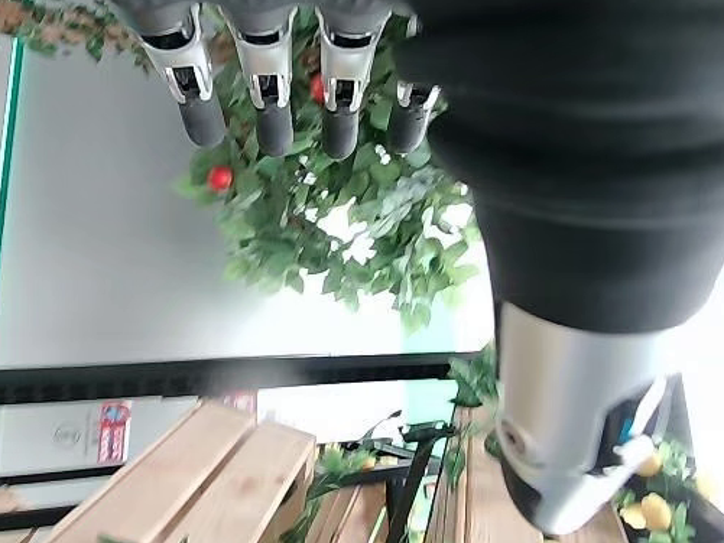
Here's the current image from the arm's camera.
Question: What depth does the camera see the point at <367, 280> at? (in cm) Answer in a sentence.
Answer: It's about 91.7 centimetres away.

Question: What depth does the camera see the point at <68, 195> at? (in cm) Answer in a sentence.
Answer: It's about 129.3 centimetres away.

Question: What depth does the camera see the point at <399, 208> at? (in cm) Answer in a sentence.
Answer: It's about 77.6 centimetres away.

